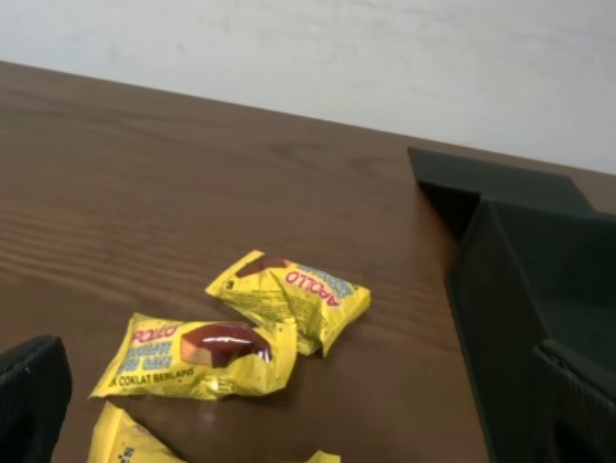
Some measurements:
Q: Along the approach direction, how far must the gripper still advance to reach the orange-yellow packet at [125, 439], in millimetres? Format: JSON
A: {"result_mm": 71}
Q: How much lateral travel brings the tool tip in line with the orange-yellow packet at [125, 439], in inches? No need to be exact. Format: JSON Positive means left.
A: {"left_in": 3}
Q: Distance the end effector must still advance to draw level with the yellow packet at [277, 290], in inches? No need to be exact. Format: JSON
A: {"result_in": 7}
